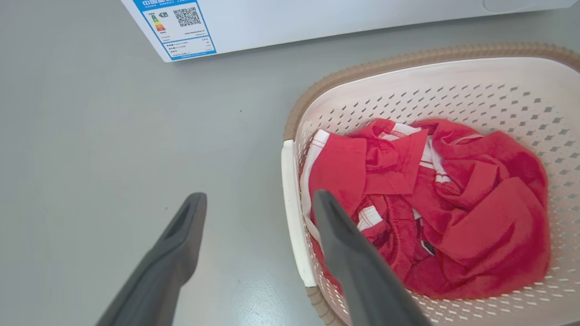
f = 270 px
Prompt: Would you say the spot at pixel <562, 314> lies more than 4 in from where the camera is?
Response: yep

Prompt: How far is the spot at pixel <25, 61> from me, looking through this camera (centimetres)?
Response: 41.9 cm

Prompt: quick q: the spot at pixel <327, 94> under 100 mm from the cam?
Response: nope

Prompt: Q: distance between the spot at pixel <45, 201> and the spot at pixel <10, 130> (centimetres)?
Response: 14.3 cm

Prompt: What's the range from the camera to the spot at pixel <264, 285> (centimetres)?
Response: 32.5 cm

